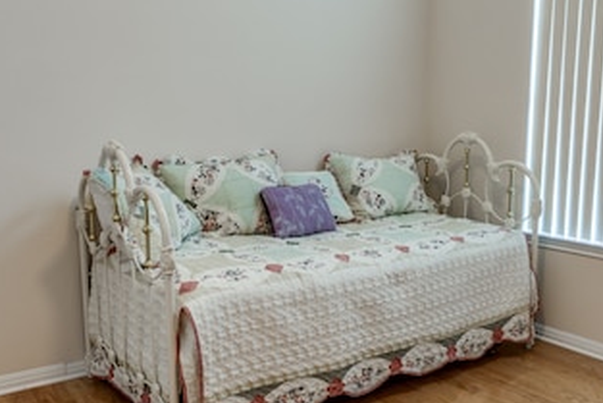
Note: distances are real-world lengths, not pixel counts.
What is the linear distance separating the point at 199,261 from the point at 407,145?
1859mm

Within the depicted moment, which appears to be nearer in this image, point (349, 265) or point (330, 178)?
point (349, 265)

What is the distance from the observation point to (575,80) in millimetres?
3191

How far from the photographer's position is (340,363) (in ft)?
8.17

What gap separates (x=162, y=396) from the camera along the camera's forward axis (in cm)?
221

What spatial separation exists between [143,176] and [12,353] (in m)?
0.94

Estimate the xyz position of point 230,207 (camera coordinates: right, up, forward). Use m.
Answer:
(-0.32, -0.03, 2.97)

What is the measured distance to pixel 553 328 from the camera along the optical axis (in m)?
3.33

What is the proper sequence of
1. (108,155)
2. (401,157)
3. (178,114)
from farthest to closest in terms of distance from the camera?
(401,157) > (178,114) > (108,155)

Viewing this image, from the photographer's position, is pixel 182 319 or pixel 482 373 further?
pixel 482 373

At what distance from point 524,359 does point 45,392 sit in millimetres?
2170

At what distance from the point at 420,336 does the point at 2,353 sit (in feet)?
5.73

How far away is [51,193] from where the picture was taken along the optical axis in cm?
280

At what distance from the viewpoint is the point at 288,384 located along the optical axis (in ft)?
7.74

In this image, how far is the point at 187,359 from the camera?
2130 millimetres

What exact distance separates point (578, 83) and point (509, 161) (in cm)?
51

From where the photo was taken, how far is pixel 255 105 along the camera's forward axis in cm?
331

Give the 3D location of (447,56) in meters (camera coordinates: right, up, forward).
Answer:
(0.85, 0.83, 3.81)

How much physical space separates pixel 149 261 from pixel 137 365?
0.42m

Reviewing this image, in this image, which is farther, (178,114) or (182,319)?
(178,114)

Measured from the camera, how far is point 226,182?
301 centimetres

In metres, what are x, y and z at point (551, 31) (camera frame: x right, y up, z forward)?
(1.24, 0.84, 3.26)

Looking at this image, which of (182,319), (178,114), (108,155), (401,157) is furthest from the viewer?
(401,157)
